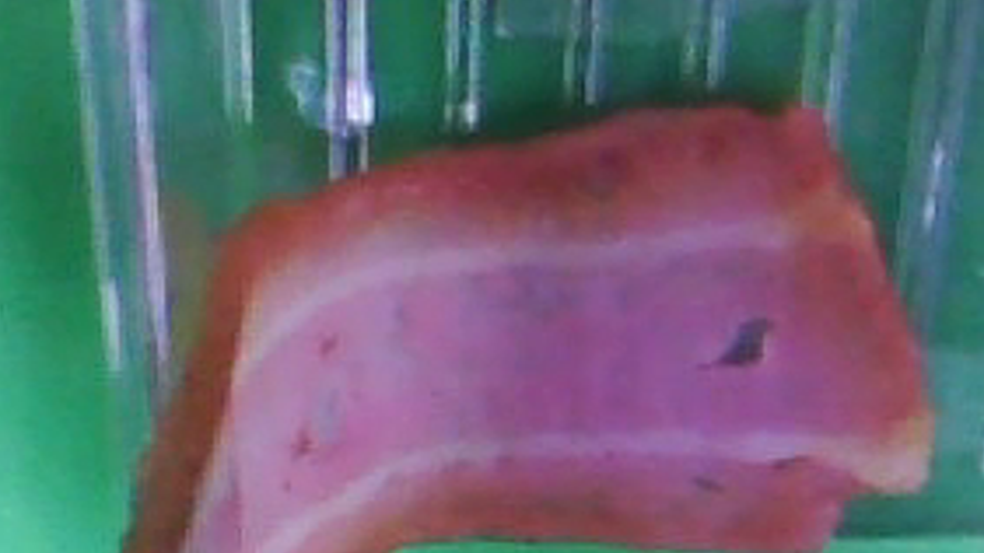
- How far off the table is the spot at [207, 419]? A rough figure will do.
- about 5cm
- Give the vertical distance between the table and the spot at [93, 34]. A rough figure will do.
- about 0cm
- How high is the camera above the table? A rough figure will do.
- about 16cm
